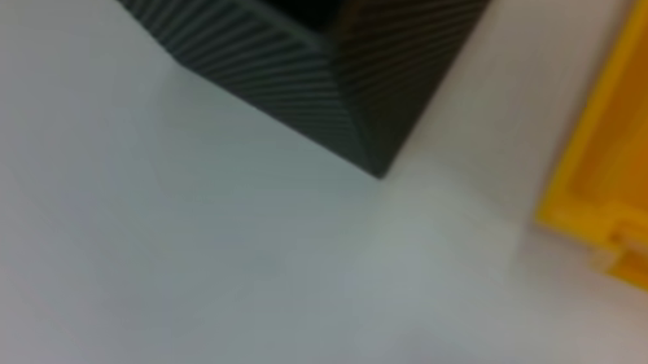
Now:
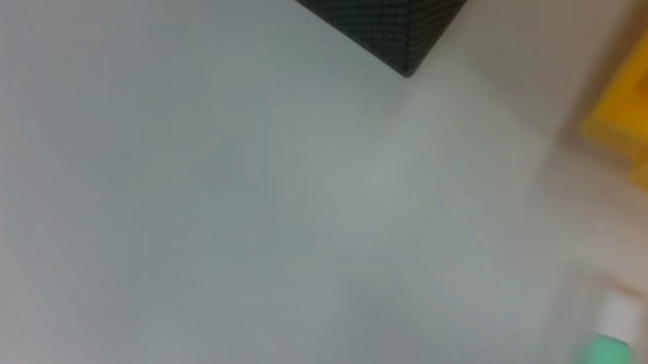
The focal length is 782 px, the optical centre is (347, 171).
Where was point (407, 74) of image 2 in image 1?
[379, 176]
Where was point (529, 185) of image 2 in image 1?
[505, 271]
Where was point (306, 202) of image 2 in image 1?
[296, 305]
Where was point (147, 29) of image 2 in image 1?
[138, 155]
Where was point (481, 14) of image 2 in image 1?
[445, 113]
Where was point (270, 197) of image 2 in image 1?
[262, 303]
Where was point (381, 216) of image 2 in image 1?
[368, 313]
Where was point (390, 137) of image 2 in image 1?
[370, 236]
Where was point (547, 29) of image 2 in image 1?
[508, 121]
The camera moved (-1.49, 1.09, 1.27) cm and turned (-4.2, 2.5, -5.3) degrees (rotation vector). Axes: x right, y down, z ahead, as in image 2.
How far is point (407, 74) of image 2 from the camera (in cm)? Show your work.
Match in image 1: (379, 176)
Lens distortion: small
With the camera's turn undone = (379, 176) rotated by (4.2, -2.5, 5.3) degrees = (347, 120)
Shift in x = 347 − 407 = -60 px
Pixels from centre = 347 − 347 = 0 px
Depth = (focal length × move right − pixels from centre × move ahead) ÷ shift = (782 × (-1.49) − 0 × 1.27) ÷ (-60) = (-1165.18 − 0) ÷ (-60) = -1165.18 ÷ (-60) = 19.4 cm
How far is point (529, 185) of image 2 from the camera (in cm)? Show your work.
Match in image 1: (505, 271)
Lens distortion: small
With the camera's turn undone = (505, 271) rotated by (4.2, -2.5, 5.3) degrees = (462, 225)
Shift in x = 462 − 529 = -67 px
Pixels from centre = 462 − 347 = 115 px
Depth = (focal length × move right − pixels from centre × move ahead) ÷ shift = (782 × (-1.49) − 115 × 1.27) ÷ (-67) = (-1165.18 − 146.05) ÷ (-67) = -1311.23 ÷ (-67) = 19.6 cm
